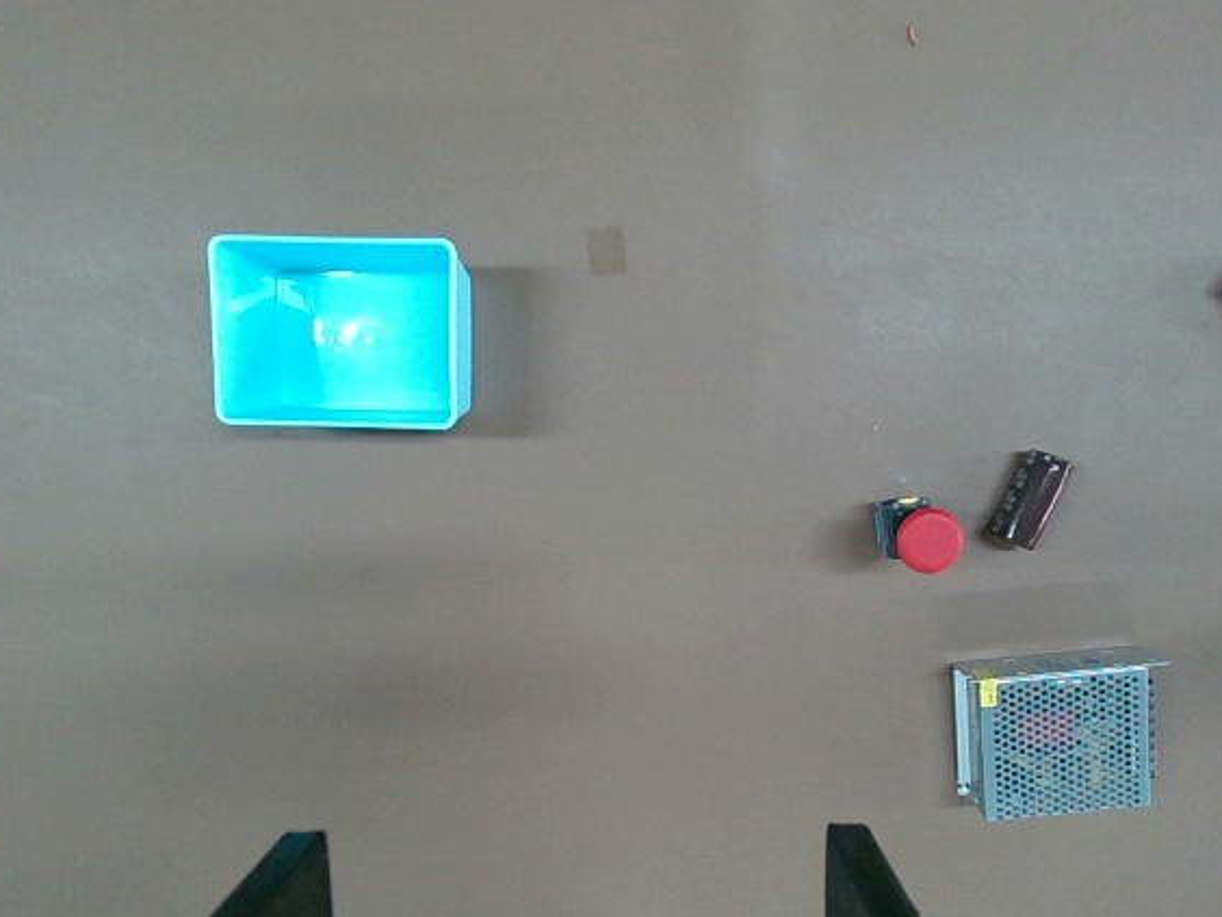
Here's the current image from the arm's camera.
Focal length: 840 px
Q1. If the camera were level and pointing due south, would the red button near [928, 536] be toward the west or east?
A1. west

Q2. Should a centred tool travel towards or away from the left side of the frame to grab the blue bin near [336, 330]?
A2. towards

